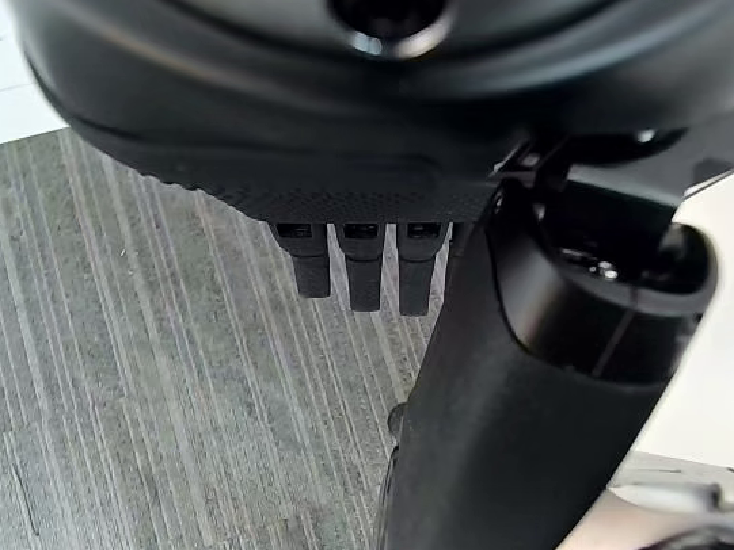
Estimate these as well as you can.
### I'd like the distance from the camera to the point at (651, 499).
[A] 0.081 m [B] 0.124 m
[A]

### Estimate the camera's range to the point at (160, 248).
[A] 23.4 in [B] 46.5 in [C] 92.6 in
[A]

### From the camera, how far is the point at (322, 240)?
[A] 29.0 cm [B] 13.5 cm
[B]

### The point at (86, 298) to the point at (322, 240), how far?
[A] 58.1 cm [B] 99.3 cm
[A]

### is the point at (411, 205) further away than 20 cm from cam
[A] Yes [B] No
[B]

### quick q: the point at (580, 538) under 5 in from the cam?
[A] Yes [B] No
[A]

